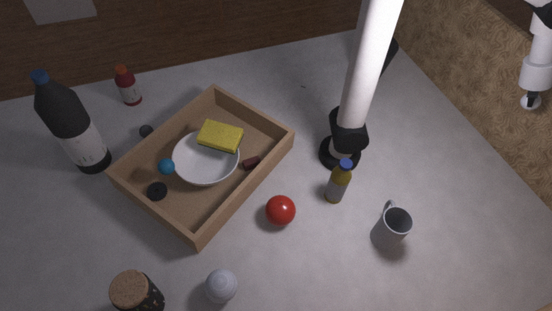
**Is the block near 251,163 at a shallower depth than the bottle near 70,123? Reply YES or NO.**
NO.

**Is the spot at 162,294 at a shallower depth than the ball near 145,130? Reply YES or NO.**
YES.

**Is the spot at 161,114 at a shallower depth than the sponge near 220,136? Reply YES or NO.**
NO.

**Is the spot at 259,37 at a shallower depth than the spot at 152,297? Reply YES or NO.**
NO.

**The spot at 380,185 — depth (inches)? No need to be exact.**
37 inches.

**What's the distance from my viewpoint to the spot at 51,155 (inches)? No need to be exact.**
37 inches.

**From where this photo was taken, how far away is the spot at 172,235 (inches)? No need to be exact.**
33 inches.

